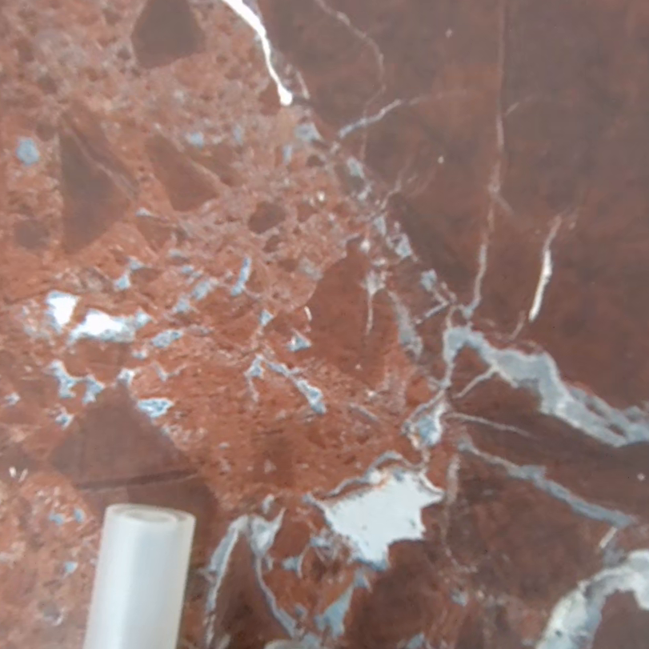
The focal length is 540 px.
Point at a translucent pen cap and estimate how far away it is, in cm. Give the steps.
Position in the image: (147, 535)
Opposite edges: (87, 628), (177, 641)
Size in pixels = sqrt((177 - 87)^2 + (641 - 628)^2) = 91 px
True size ≈ 1.5 cm
Distance from the camera = focal length * true size / size in pixels = 540 * 1.5 / 91 = 8.9 cm
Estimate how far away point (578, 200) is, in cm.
10.8
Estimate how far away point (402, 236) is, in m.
0.11
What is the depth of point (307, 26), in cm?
11.0
